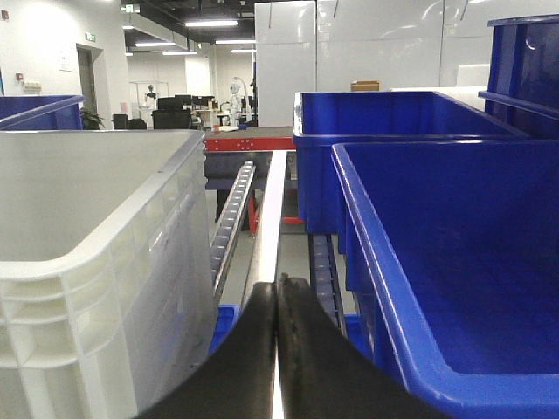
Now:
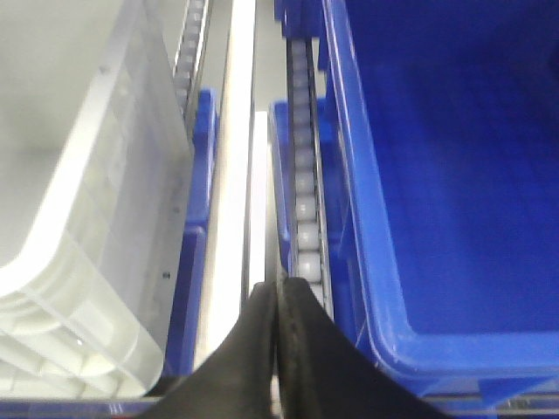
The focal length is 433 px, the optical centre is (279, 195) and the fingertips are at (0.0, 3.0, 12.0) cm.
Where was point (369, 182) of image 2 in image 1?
[391, 264]
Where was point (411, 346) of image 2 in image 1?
[455, 384]
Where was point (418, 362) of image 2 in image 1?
[464, 399]
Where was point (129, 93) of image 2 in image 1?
[176, 203]
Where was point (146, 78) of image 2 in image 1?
[188, 205]
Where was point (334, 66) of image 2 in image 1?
[351, 205]
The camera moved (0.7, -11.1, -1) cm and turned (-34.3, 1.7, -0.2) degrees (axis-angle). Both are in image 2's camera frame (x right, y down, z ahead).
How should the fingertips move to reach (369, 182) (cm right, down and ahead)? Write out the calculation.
In image 1: (391, 264)
Lens distortion: small
Corrected for the turn = (391, 264) rotated by (34.3, -1.7, 0.2) degrees = (387, -8)
Parallax in y = -8 - 182 = -190 px
Pixels from centre = -8 - 195 = -203 px
Depth = (focal length * move down - pixels from centre * move ahead) / parallax = (433 * (-11.1) - (-203) * (-1)) / (-190) = (-4806.3 - 203) / (-190) = -5009.3 / (-190) = 26.4 cm
Right of the camera = (x - centre x) * depth / focal length = (369 - 279) * 26.4 / 433 = 5.5 cm
Down from the camera = (y - centre y) * depth / focal length = (182 - 195) * 26.4 / 433 = -0.8 cm
From the fingertips = (right, down, depth) - fingertips = (5.5, -0.8, 26.4) - (0.0, 3.0, 12.0) = (5.5, -3.8, 14.4) cm
If I closed now, would that point be between the fingertips? no
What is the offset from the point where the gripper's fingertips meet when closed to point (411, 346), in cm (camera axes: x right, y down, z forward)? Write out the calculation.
In image 1: (455, 384)
Lens distortion: small
Corrected for the turn = (455, 384) rotated by (34.3, -1.7, 0.2) degrees = (429, 113)
Parallax in y = 113 - 346 = -233 px
Pixels from centre = 113 - 195 = -82 px
Depth = (focal length * move down - pixels from centre * move ahead) / parallax = (433 * (-11.1) - (-82) * (-1)) / (-233) = (-4806.3 - 82) / (-233) = -4888.3 / (-233) = 21.0 cm
Right of the camera = (x - centre x) * depth / focal length = (411 - 279) * 21.0 / 433 = 6.4 cm
Down from the camera = (y - centre y) * depth / focal length = (346 - 195) * 21.0 / 433 = 7.3 cm
From the fingertips = (right, down, depth) - fingertips = (6.4, 7.3, 21.0) - (0.0, 3.0, 12.0) = (6.4, 4.3, 9.0) cm
If I closed now, would that point be between the fingertips? no
